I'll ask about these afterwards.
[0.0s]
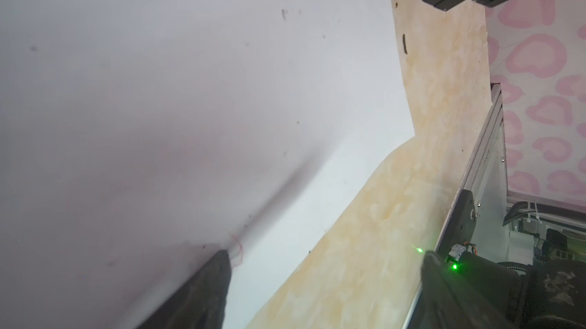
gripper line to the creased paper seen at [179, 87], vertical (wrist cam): Up: 2.6 in
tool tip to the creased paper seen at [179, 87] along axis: 0.4 in
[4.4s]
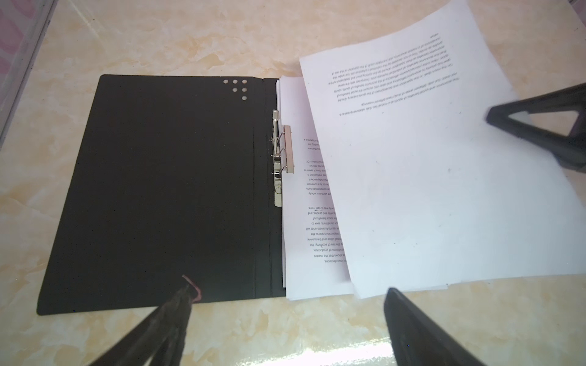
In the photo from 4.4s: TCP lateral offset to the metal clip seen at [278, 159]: Left: 0.3 in
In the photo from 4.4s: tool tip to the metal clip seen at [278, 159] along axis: 8.7 in
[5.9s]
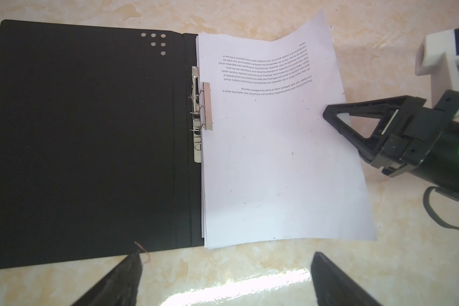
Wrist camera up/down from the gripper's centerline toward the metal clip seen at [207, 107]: Up
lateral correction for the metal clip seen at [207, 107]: Left: 0.9 in
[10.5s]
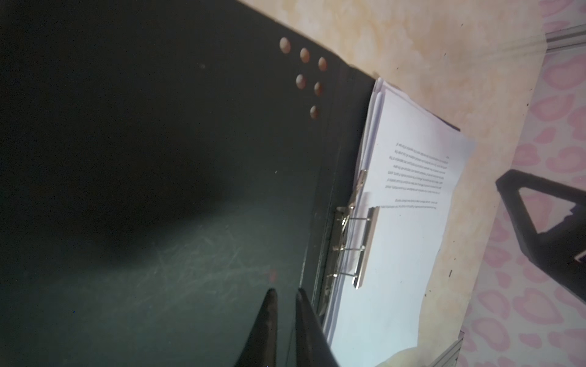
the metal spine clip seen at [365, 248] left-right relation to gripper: Right
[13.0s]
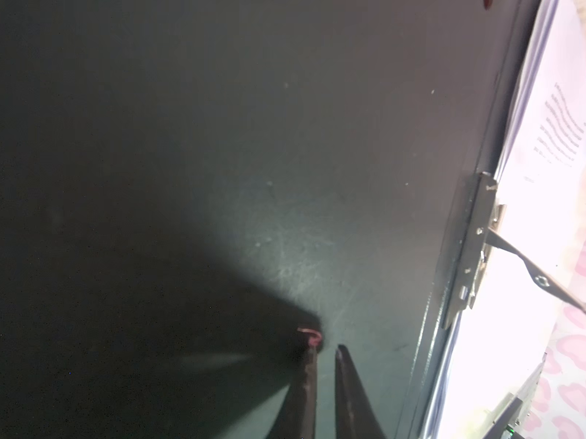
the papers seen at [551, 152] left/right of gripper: Right
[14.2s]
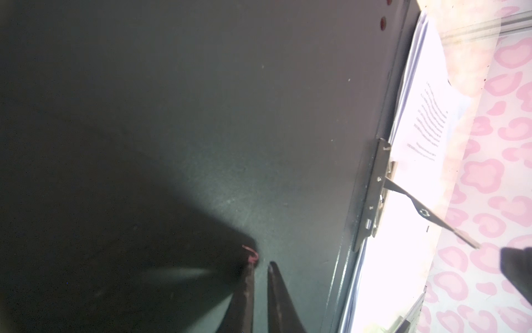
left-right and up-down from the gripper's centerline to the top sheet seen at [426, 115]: Right: 7.4 in, up: 1.7 in
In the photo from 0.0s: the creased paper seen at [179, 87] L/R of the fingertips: Left
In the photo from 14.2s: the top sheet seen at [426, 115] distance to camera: 8.2 in
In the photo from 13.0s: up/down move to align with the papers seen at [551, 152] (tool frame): Up: 1.7 in
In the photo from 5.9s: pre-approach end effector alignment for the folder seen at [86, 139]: Left: 7.1 in, up: 0.2 in
